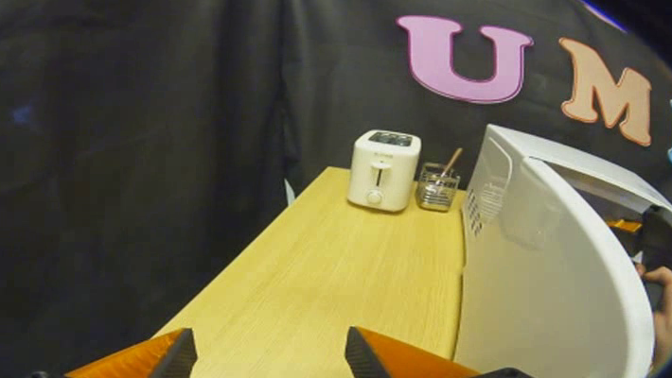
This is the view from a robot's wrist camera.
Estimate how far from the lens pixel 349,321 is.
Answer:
approx. 0.344 meters
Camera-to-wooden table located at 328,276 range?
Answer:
approx. 0.419 meters
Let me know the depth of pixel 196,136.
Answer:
approx. 0.509 meters
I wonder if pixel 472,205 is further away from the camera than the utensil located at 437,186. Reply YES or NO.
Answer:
NO
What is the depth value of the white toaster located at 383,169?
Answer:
approx. 0.552 meters
